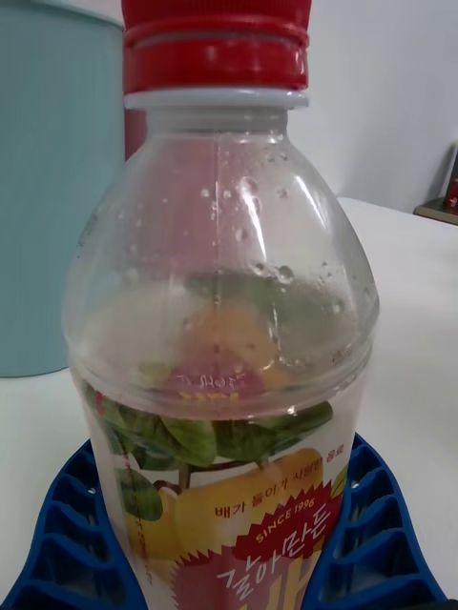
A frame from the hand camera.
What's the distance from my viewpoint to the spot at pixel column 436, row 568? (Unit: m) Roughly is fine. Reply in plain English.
Looks like 0.18 m.
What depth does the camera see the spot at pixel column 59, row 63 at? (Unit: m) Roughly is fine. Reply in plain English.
About 0.19 m.
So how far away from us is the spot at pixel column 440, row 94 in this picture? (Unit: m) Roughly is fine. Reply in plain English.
About 1.10 m.
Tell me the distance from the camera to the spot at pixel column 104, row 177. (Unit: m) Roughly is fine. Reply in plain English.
0.25 m, roughly.
